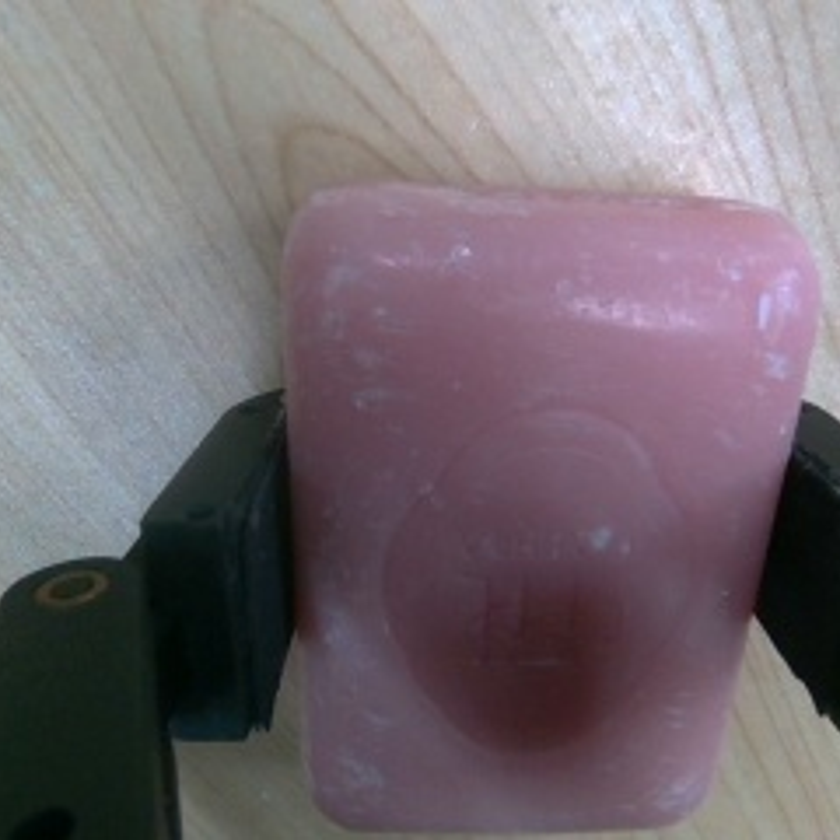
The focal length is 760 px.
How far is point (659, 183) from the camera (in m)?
0.093
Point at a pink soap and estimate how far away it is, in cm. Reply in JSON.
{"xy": [551, 341], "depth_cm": 6.6}
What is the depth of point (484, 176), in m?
0.091
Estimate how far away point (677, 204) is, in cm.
6.9
